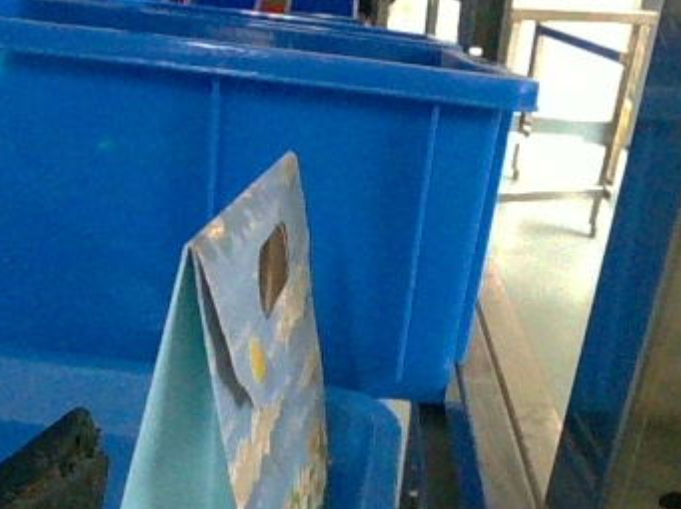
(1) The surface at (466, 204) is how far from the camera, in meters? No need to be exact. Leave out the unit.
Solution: 0.38
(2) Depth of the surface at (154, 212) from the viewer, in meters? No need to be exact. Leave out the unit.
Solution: 0.38
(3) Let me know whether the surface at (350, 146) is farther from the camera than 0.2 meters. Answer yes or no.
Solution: yes
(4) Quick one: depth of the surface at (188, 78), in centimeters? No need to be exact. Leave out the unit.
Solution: 36
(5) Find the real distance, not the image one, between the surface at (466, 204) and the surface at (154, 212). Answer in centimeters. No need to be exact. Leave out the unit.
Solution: 15
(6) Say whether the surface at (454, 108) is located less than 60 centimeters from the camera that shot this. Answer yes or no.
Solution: yes
